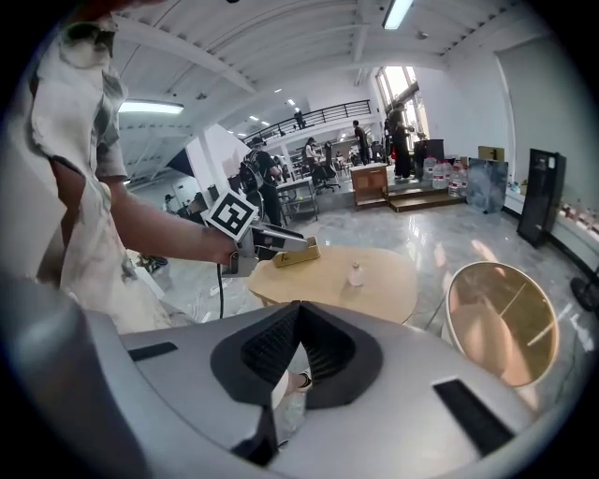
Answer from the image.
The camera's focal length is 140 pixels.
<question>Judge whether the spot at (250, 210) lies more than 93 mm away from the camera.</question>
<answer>yes</answer>
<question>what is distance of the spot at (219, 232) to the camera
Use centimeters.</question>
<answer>about 24 cm</answer>
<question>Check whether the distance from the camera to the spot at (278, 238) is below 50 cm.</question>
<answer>yes</answer>
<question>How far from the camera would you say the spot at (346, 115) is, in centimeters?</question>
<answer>about 636 cm</answer>
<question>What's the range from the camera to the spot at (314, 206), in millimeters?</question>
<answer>about 2794 mm</answer>
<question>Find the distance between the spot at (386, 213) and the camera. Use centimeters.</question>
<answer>about 222 cm</answer>
